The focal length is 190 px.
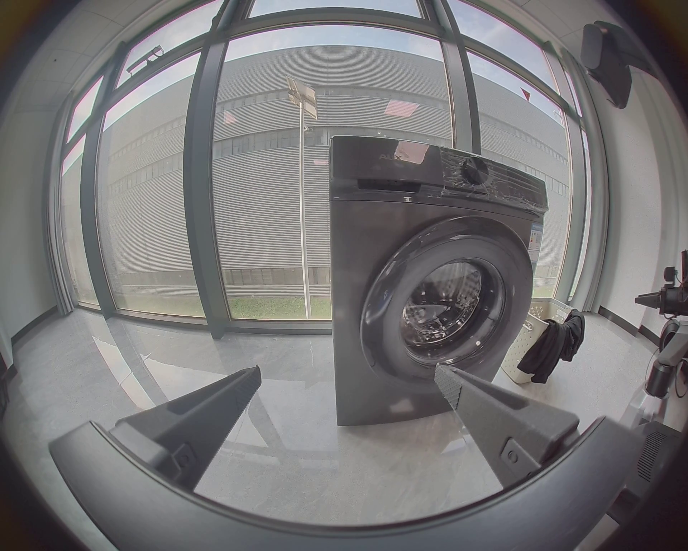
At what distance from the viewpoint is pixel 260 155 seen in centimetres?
83.8

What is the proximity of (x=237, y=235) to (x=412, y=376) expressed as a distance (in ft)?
3.520

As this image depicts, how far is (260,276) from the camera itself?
3.445ft

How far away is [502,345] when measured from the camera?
1.350 feet

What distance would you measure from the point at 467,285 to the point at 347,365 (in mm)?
368

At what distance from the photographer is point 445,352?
473 mm

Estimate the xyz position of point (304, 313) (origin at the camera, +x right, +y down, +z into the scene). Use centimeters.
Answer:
(-24.6, 24.1, 113.8)

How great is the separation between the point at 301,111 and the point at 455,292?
42.80 inches

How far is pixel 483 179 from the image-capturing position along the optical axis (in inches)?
11.91

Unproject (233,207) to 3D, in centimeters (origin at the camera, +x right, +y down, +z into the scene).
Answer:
(-61.3, -38.1, 91.7)

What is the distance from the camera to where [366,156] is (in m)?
0.295

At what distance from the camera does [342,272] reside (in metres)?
0.365

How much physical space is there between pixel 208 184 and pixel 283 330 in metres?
0.961

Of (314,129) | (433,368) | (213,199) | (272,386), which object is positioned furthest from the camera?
(213,199)

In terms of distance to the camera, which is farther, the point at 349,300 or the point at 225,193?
the point at 225,193

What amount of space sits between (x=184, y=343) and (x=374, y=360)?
1222mm

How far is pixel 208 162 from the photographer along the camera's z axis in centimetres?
80.0

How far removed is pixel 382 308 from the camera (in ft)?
1.177

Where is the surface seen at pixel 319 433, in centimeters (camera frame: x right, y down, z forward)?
(-8.3, 55.0, 52.2)

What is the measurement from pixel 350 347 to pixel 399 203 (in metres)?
0.327

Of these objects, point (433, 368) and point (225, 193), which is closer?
point (433, 368)

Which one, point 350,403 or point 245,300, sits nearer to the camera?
point 350,403

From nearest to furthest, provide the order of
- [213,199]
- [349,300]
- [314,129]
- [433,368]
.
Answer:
[349,300] → [433,368] → [314,129] → [213,199]
